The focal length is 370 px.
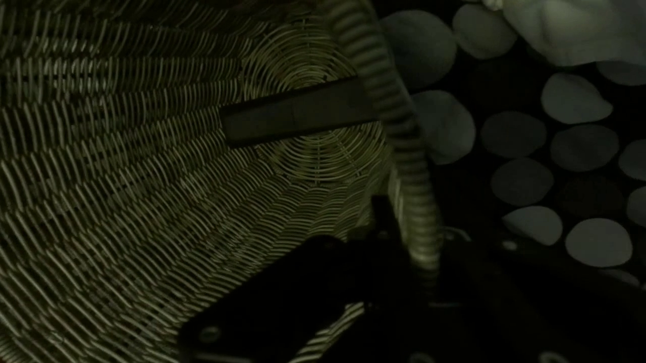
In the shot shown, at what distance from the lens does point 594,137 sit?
1.101 ft

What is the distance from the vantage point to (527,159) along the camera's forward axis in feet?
1.188

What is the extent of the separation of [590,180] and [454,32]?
191 millimetres

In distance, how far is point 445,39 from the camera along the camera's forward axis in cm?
35.0

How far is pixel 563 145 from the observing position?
1.138 ft

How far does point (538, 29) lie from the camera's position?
29.1cm

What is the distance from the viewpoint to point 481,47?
34.1 centimetres

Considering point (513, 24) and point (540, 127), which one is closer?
point (513, 24)

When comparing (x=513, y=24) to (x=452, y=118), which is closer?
(x=513, y=24)

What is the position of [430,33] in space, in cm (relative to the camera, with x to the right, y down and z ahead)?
(10.0, -14.3, 35.3)

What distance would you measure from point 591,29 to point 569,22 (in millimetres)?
15

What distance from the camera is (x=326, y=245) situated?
11.9 centimetres

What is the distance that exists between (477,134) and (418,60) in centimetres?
9.5

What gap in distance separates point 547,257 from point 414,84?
288mm

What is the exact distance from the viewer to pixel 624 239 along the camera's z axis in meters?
0.359

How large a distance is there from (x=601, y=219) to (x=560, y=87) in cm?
13.8

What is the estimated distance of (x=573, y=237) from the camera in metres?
0.375

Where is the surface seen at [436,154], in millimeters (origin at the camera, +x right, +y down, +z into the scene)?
(118, -30, 392)

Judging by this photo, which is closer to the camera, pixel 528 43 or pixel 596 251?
pixel 528 43

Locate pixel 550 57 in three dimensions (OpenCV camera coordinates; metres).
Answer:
(0.179, -0.100, 0.294)

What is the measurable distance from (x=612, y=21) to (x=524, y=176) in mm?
159
